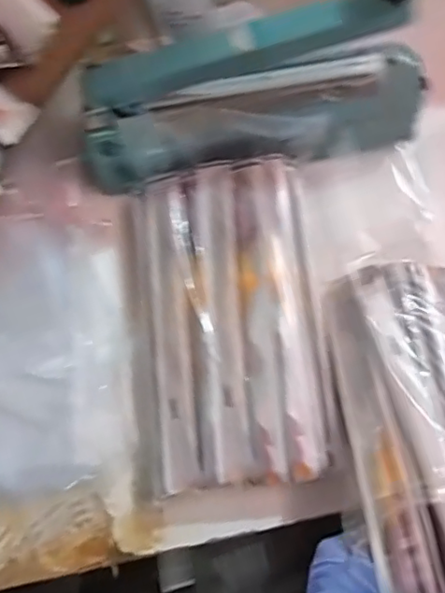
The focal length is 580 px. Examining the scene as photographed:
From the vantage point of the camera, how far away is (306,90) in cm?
50.1

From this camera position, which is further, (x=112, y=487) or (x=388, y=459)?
(x=112, y=487)

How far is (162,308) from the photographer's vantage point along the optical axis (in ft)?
1.695

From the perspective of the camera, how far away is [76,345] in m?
0.533

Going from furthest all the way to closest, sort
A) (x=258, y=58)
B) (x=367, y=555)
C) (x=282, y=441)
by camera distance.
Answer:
(x=258, y=58) → (x=282, y=441) → (x=367, y=555)

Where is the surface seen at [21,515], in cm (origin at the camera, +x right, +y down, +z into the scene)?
(-17.0, 19.0, 53.1)

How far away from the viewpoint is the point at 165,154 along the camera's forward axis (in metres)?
0.538

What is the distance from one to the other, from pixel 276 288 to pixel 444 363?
15.0 cm

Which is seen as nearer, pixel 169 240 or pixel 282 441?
pixel 282 441

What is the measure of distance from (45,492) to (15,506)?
28 mm

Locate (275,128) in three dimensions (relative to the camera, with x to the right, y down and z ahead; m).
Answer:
(0.048, -0.146, 0.504)

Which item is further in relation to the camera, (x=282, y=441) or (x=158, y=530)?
(x=158, y=530)

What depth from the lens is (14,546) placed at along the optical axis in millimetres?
530

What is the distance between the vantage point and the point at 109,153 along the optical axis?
1.712 ft

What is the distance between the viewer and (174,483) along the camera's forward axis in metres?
0.484

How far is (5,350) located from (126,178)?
0.186 meters

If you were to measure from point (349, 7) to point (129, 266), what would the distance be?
0.286m

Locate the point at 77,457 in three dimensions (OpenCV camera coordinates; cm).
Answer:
(-12.1, 13.9, 52.3)

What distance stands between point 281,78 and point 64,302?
274 mm

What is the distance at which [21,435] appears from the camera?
52.6 cm

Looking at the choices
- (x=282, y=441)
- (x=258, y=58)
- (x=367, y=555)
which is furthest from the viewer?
(x=258, y=58)

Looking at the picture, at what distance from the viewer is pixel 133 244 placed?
0.549 m

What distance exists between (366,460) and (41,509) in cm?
28.8
